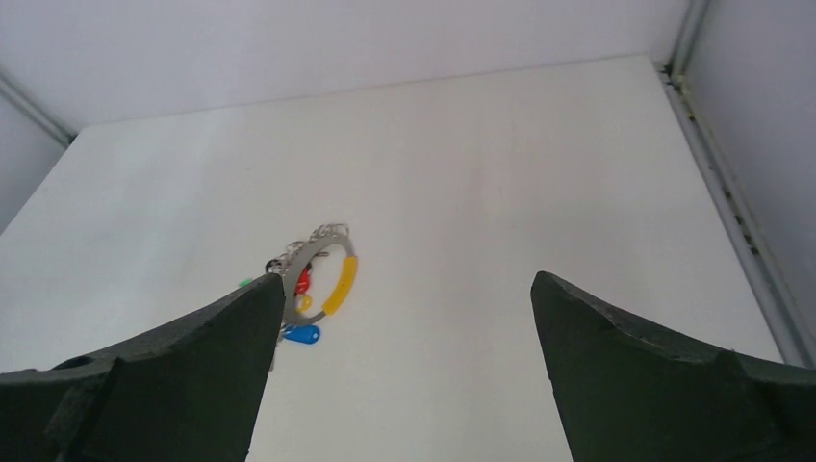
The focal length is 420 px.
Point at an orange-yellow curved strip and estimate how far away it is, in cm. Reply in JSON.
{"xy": [335, 298], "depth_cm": 50.4}
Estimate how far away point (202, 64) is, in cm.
72.3
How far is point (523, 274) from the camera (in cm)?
47.7
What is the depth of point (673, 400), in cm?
7.0
